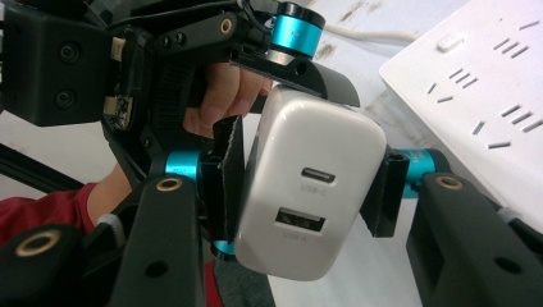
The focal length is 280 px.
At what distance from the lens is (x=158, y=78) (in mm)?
132

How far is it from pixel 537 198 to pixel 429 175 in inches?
2.52

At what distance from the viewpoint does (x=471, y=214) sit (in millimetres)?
62

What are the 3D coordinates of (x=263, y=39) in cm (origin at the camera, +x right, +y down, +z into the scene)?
(-0.3, -4.3, 10.5)

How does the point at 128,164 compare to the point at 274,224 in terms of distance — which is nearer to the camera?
the point at 274,224

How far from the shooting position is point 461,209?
0.063m

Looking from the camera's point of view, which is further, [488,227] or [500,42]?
[500,42]

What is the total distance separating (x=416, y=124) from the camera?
0.183 m

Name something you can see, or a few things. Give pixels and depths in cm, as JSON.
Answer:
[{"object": "white two-port USB charger block", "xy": [314, 186], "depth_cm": 7.7}]

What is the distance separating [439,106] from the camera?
6.15 inches

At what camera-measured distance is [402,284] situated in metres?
0.144

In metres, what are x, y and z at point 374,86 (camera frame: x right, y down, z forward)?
(0.093, -0.060, 0.250)

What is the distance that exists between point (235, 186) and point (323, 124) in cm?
3.4

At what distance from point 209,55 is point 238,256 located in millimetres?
78

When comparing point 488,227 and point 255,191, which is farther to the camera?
point 255,191

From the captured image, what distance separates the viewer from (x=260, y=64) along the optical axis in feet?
0.297

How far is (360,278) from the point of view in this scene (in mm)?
161

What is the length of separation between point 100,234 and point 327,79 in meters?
0.071
